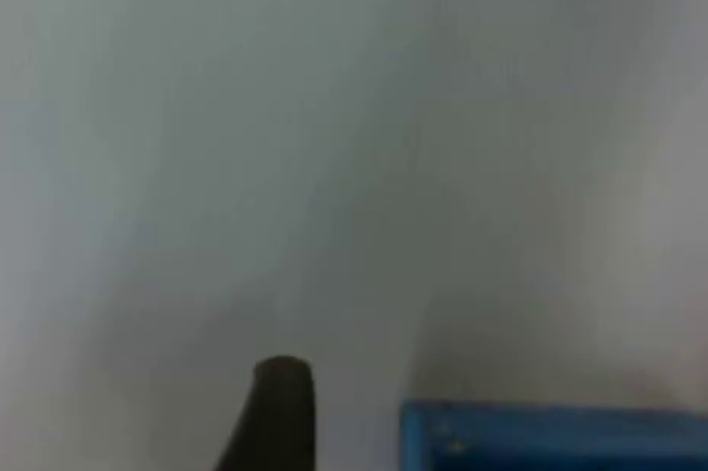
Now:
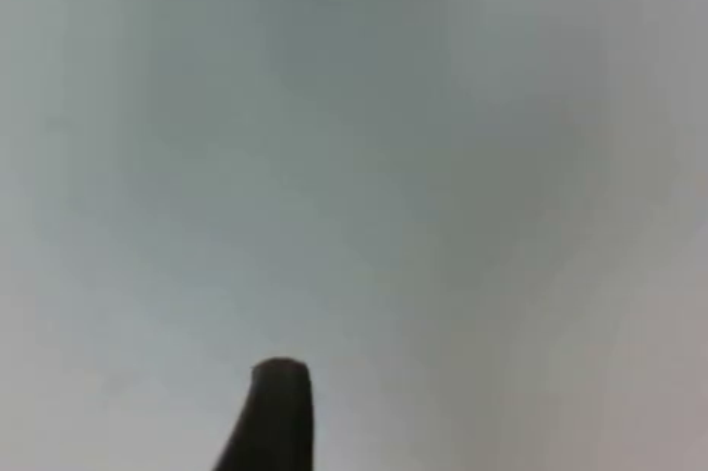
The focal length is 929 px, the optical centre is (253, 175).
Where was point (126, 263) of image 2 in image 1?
out of view
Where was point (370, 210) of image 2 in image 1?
out of view
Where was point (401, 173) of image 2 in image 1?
out of view
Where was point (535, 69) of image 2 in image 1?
out of view
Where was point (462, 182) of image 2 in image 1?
out of view
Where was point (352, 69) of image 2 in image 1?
out of view
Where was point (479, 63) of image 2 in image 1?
out of view
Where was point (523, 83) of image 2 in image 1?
out of view
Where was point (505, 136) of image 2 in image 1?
out of view
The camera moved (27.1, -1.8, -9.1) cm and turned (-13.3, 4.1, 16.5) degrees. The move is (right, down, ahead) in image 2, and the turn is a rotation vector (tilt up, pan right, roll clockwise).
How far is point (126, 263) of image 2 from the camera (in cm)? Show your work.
In image 1: out of view, so can't triangulate
Depth: about 26.6 cm
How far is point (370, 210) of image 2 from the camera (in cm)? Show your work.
In image 1: out of view, so can't triangulate
Depth: about 26.5 cm
